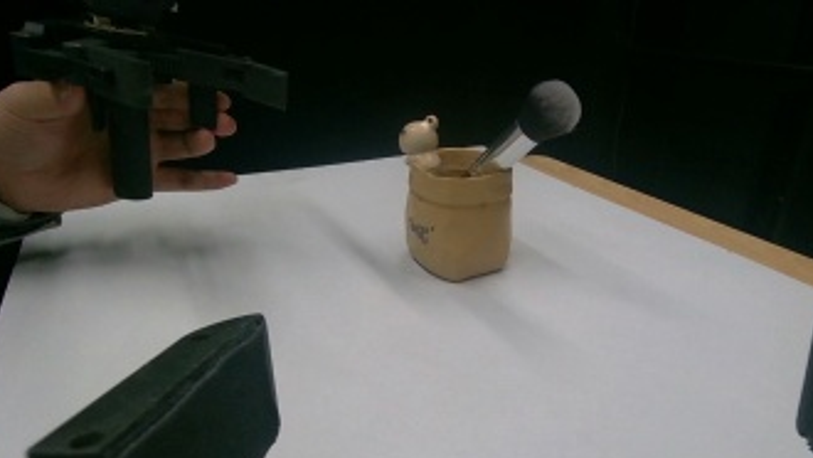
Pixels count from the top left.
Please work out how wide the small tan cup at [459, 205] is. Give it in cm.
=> Maybe 7.4 cm.
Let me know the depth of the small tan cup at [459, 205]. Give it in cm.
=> Its depth is about 35.8 cm.
